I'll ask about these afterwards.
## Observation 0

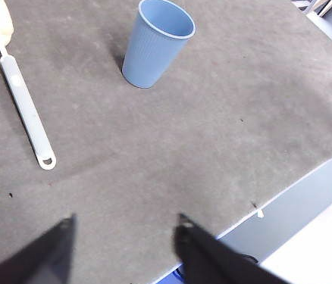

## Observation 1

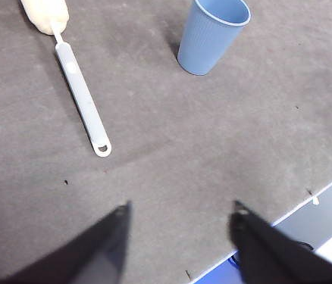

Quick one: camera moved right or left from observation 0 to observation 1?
left
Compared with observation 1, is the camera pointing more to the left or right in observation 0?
right
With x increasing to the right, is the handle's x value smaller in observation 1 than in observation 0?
no
